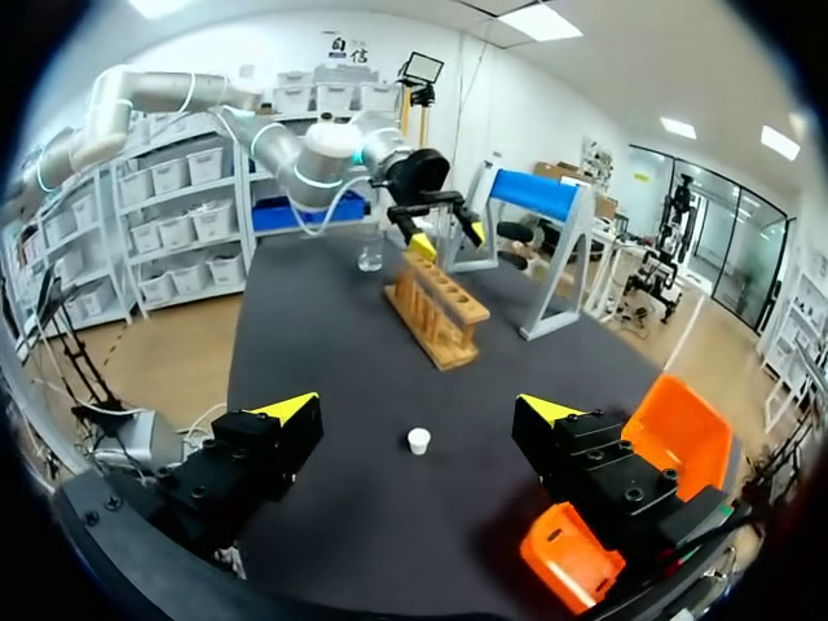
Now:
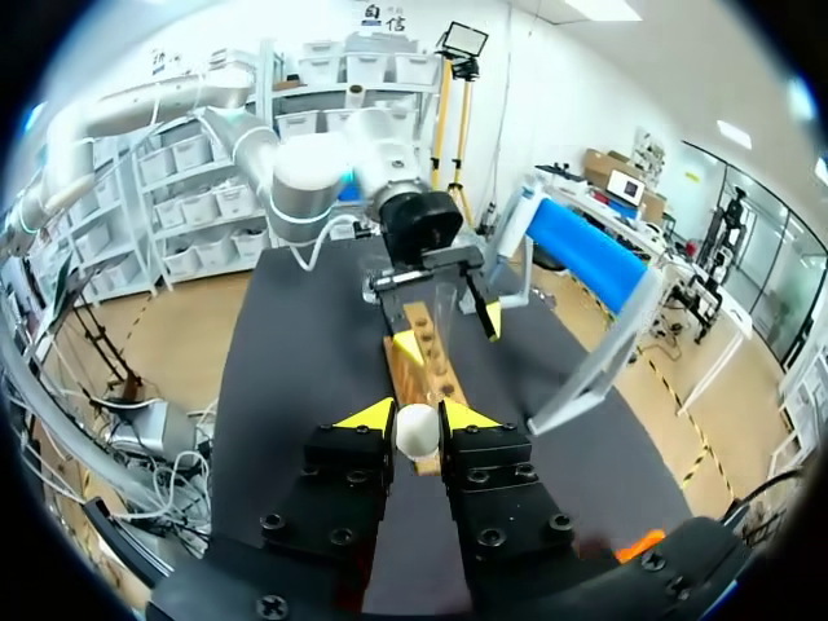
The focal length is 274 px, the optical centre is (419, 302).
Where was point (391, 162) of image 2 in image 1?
[392, 141]
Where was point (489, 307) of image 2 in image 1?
[473, 225]
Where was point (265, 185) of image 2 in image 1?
[286, 164]
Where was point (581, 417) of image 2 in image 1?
[562, 329]
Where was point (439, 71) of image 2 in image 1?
[399, 99]
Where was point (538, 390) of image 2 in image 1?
[520, 311]
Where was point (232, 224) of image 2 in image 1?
[207, 249]
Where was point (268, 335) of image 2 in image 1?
[278, 297]
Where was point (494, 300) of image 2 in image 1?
[476, 222]
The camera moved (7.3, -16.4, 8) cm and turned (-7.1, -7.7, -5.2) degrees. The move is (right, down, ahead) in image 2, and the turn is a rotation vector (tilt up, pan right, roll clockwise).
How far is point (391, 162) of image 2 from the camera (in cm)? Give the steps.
Match in image 1: (392, 141)
Lens distortion: too large to triangulate
Depth ≈ 31.3 cm
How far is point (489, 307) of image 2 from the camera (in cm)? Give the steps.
Match in image 1: (473, 225)
Lens distortion: small
Corrected for the turn = (473, 225) rotated by (7.1, 7.7, 5.2) degrees = (525, 190)
Disparity in y = 190 − 307 = -117 px
Pixels from centre = 190 − 302 = -112 px
Depth = (focal length × move down − pixels from centre × move ahead) ÷ disparity = (274 × (-16.4) − (-112) × 8) ÷ (-117) = (-4493.6 − (-896)) ÷ (-117) = -3597.6 ÷ (-117) = 30.7 cm
